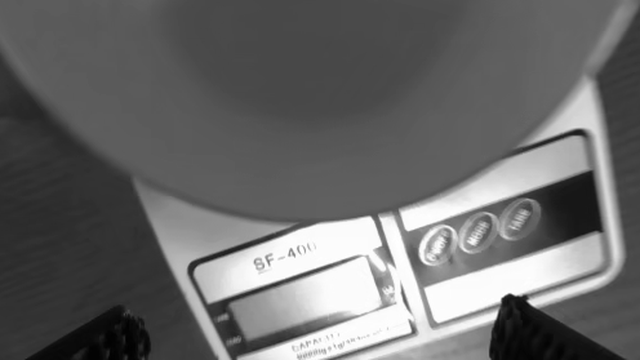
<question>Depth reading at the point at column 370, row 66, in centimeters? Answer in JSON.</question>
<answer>{"result_cm": 11.3}</answer>
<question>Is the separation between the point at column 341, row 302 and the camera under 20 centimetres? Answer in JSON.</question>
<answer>{"result": true}</answer>
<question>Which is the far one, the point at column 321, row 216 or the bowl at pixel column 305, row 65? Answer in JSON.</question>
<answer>{"result": "bowl at pixel column 305, row 65"}</answer>
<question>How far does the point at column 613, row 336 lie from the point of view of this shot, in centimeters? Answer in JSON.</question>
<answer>{"result_cm": 16.8}</answer>
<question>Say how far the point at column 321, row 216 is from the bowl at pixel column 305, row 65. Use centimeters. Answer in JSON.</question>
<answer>{"result_cm": 5.4}</answer>
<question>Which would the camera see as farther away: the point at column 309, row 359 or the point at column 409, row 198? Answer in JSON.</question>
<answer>{"result": "point at column 309, row 359"}</answer>
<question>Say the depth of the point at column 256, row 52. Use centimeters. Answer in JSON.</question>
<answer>{"result_cm": 11.3}</answer>
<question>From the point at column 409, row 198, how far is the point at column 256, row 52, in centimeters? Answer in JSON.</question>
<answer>{"result_cm": 6.3}</answer>
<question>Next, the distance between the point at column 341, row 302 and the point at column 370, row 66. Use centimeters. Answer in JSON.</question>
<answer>{"result_cm": 8.2}</answer>
